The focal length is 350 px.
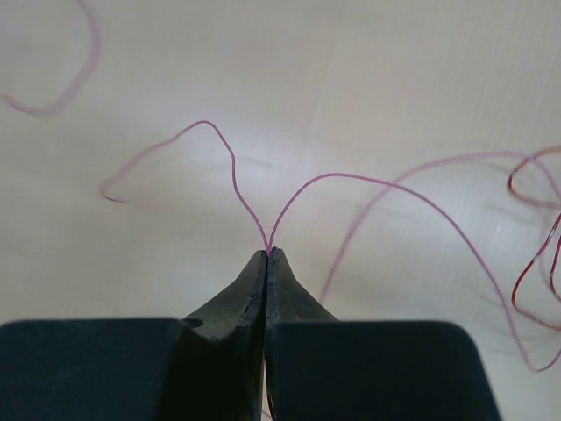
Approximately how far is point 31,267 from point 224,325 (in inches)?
9.95

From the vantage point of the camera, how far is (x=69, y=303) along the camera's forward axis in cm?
25.0

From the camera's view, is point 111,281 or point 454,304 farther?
point 111,281

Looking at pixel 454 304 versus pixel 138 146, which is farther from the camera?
pixel 138 146

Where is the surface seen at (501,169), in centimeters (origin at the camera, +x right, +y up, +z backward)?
(13.7, 2.7, -21.4)

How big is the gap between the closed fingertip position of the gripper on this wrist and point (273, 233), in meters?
0.08

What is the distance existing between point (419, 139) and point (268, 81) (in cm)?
10.6

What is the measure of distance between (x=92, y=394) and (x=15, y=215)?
0.29m

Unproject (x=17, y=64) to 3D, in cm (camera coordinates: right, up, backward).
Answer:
(-19.7, 11.0, -25.5)

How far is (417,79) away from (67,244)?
268 mm

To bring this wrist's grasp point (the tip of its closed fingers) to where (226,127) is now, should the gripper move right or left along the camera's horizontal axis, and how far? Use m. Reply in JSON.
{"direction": "left", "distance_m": 0.033}

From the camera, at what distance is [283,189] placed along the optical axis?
0.758 feet

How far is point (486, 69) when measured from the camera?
21.5cm

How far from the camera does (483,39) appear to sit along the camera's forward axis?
0.21 m

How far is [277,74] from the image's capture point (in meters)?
0.23

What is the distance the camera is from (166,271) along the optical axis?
241 mm

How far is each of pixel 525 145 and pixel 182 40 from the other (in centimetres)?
23.5

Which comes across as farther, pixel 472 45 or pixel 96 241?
pixel 96 241

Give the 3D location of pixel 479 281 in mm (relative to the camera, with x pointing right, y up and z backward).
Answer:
(124, -43, -216)

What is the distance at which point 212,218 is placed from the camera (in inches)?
9.33

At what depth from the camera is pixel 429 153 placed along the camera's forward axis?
21.9 cm

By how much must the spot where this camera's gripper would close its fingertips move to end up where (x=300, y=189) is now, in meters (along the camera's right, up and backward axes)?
(0.017, 0.035, -0.081)

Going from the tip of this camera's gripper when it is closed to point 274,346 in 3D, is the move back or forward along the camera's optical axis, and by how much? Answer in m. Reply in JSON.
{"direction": "back", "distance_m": 0.117}

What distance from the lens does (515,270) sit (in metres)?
0.21
